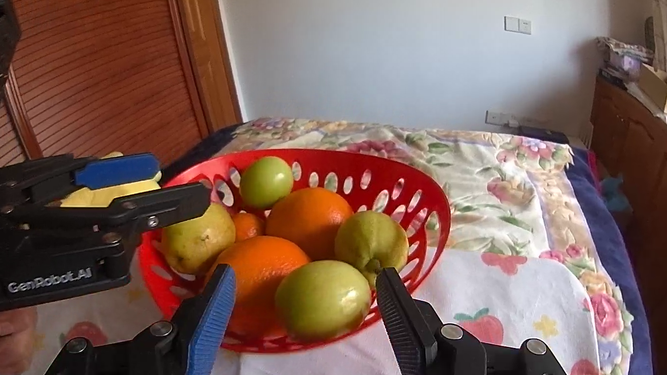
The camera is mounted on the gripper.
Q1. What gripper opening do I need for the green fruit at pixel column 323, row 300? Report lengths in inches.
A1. 2.1

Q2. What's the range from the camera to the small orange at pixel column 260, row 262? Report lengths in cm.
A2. 19.0

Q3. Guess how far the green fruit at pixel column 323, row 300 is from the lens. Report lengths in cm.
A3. 15.1

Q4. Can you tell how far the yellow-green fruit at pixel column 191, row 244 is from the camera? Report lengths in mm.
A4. 210

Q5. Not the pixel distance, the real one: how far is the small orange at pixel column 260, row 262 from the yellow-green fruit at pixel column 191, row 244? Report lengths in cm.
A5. 5.8

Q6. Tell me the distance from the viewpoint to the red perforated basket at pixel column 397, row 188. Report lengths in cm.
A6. 27.1

